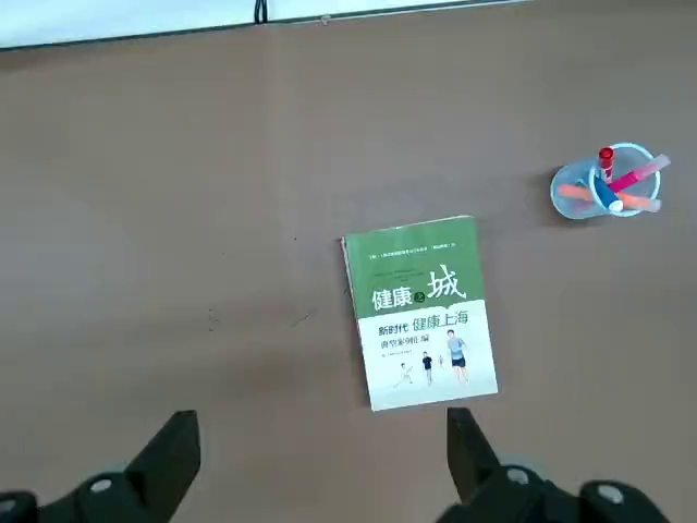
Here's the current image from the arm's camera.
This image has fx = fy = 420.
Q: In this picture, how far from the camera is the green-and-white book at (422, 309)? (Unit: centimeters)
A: Estimated at 56.3 centimeters.
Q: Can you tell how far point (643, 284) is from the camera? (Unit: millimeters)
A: Roughly 617 millimeters from the viewpoint.
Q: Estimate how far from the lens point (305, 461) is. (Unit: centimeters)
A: 60.1 centimeters from the camera.
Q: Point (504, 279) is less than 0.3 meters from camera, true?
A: no
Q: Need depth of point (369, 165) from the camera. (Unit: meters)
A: 0.601 meters or so.
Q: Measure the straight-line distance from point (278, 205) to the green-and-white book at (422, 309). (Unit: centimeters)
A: roughly 24.7 centimeters
